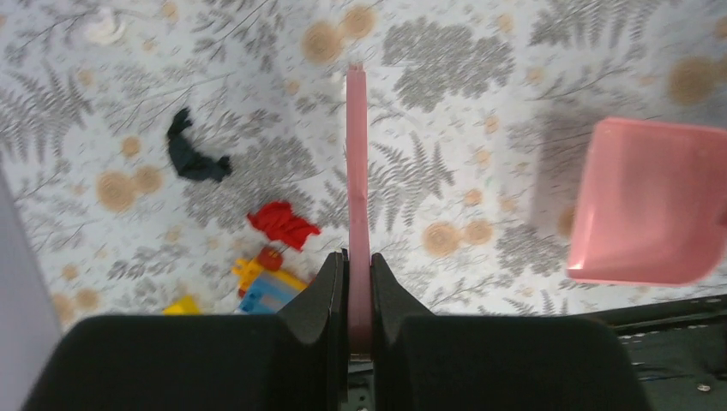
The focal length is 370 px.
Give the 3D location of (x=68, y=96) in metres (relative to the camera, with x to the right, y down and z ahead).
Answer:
(-0.316, -0.120, 0.387)

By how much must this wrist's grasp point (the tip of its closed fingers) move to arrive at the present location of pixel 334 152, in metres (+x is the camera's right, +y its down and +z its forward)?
(-0.030, -0.078, 0.240)

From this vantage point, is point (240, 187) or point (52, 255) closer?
point (240, 187)

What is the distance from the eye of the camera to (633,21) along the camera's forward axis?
35.2 cm

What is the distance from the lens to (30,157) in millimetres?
403

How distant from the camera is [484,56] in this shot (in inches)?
14.32

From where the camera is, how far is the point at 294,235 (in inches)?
15.69

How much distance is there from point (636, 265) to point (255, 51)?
1.522 ft

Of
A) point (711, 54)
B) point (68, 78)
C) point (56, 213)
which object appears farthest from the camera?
point (56, 213)

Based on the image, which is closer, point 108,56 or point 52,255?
point 108,56

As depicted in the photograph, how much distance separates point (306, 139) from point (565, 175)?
0.275 metres

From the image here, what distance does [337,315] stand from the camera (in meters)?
0.082

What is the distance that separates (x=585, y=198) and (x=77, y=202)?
560 millimetres

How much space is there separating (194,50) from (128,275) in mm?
267

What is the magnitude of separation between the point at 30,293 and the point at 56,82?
25.3 cm

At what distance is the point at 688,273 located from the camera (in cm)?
38.3

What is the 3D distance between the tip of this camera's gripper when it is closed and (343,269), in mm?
33

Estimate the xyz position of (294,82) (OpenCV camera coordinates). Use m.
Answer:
(-0.072, -0.130, 0.376)

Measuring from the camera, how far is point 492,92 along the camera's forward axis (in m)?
0.371

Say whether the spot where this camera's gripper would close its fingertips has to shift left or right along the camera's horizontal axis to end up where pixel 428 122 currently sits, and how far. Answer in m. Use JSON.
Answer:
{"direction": "right", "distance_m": 0.067}

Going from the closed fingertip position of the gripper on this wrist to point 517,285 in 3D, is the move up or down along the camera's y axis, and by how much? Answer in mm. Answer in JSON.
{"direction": "down", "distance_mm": 67}

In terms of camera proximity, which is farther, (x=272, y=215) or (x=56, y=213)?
(x=56, y=213)

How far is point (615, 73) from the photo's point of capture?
36.2cm

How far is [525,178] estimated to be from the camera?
387 millimetres

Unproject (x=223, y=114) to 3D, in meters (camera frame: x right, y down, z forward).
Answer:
(-0.149, -0.100, 0.385)

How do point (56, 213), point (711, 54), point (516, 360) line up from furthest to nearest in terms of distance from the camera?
1. point (56, 213)
2. point (711, 54)
3. point (516, 360)

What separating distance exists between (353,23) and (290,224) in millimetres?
214
